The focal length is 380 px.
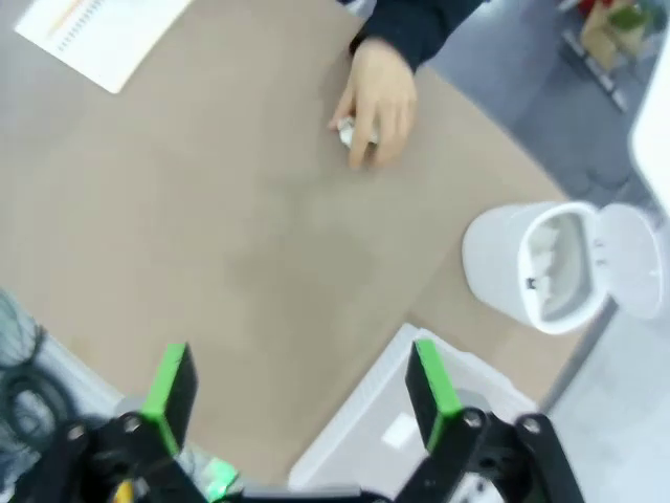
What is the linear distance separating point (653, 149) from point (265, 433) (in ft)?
2.63

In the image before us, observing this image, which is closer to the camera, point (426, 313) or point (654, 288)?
point (654, 288)

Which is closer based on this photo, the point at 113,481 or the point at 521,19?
the point at 113,481

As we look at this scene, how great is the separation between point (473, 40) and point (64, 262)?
1.58m

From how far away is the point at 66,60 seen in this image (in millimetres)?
382

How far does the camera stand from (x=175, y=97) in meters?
0.41

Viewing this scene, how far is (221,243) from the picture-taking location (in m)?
0.44

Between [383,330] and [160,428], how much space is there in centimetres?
39.2

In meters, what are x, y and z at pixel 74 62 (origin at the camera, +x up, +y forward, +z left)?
(0.274, 0.384, 0.360)

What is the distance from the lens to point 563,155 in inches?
55.44

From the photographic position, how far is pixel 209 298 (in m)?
0.44

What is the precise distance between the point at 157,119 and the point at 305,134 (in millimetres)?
185

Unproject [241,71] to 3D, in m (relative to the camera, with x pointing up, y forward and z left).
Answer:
(0.231, 0.415, 0.115)

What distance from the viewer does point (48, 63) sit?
0.38 metres

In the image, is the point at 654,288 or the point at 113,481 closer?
the point at 113,481

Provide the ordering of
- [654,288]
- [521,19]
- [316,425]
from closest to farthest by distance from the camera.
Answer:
[654,288], [316,425], [521,19]

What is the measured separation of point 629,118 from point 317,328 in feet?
6.48

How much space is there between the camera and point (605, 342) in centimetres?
143.3

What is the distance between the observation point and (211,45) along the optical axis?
40.7 centimetres

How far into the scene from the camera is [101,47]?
38.7 centimetres

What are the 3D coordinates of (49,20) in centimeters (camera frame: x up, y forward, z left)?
(36.2, 36.6, 43.0)

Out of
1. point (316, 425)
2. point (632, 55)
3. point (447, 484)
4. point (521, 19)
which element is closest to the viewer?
point (447, 484)

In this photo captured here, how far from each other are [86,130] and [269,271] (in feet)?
1.02
